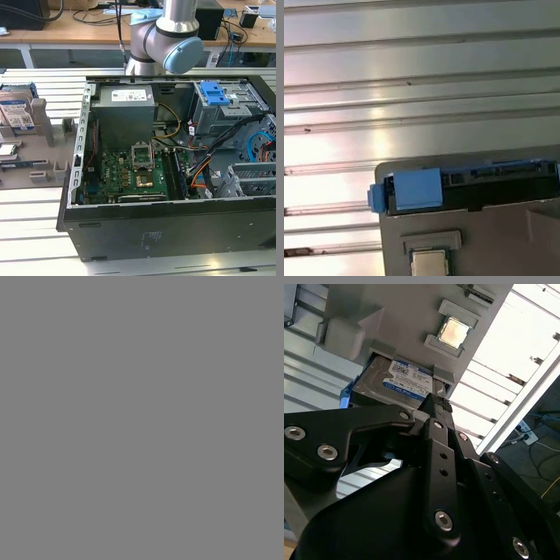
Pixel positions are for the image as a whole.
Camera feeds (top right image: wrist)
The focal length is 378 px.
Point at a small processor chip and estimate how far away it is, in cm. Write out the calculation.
Pixel: (429, 266)
Edge pixels: (411, 270), (448, 267)
Size in the image = √((448 − 411)² + (270 − 267)²) = 37 px
Physical size ≈ 3.5 cm
Depth = focal length × physical size ÷ size in the image = 378 × 3.5 ÷ 37 = 35.8 cm
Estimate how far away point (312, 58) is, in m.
0.373
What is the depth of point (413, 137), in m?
0.372
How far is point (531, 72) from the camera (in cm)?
38.0
